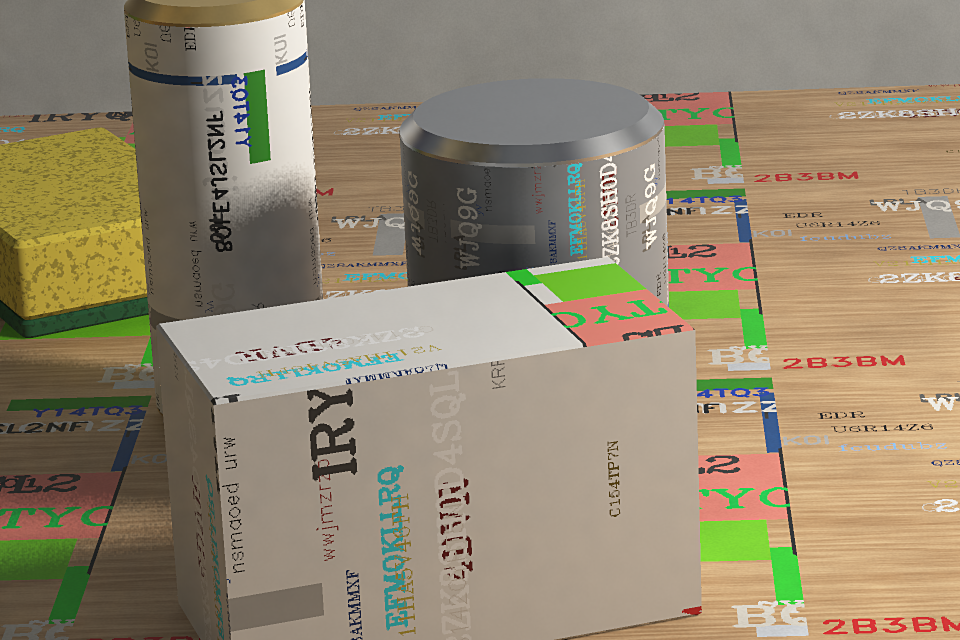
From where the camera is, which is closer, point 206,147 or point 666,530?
point 666,530

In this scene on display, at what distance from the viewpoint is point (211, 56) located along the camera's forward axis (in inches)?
37.83

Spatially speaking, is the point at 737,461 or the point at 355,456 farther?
the point at 737,461

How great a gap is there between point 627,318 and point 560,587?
0.071 metres

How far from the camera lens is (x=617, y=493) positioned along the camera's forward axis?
33.61 inches

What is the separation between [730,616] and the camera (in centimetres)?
87.2

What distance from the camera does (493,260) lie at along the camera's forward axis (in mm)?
909

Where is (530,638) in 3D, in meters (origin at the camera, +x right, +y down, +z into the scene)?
(0.013, 0.082, 0.859)

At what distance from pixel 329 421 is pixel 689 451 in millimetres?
98

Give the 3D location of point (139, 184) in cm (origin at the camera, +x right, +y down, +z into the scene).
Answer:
(-10.1, -4.0, 99.4)

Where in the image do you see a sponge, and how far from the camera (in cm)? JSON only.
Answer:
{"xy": [70, 233], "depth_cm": 109.4}

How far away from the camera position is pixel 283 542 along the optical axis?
82.8 cm

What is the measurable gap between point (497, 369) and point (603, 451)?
38mm

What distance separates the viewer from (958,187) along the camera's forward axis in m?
1.206

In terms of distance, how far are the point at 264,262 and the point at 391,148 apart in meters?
0.303

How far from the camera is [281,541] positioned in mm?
828

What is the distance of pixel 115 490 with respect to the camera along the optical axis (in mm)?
971

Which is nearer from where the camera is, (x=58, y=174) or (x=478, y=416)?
(x=478, y=416)

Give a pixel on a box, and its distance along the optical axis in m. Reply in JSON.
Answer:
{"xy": [436, 461], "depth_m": 0.835}
